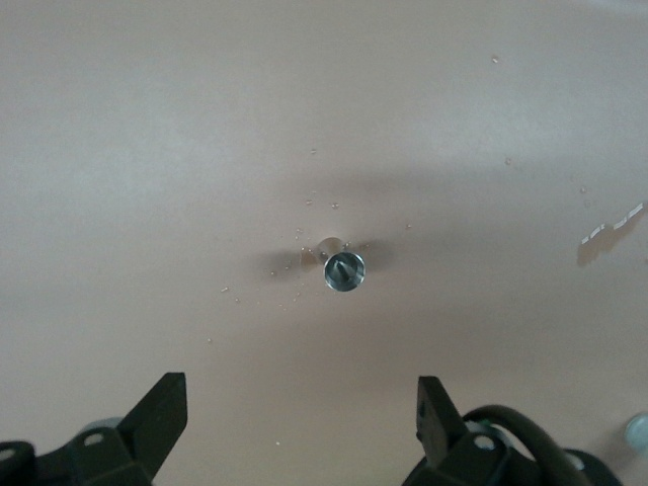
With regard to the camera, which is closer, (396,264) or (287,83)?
(287,83)

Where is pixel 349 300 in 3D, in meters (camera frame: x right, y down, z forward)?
(0.034, 0.079, 0.587)

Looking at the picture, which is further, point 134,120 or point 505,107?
point 505,107

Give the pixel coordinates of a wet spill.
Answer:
(608,233)

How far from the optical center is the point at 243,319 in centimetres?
57.3

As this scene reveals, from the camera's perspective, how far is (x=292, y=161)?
538 millimetres

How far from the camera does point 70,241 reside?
52.3 centimetres

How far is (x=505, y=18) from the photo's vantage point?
1.756 ft

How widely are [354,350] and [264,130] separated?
1.147ft

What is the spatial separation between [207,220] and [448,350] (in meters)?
0.42

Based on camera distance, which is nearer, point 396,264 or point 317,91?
point 317,91

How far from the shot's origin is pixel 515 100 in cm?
55.9

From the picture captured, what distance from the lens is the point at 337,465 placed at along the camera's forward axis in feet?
2.10

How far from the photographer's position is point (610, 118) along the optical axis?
58.2 cm

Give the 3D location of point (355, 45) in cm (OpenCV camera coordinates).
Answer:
(3.8, -26.9, 51.9)

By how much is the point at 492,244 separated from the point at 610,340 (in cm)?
28.6

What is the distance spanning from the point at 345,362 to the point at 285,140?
343mm

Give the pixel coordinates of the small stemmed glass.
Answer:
(344, 270)

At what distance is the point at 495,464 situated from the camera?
96mm
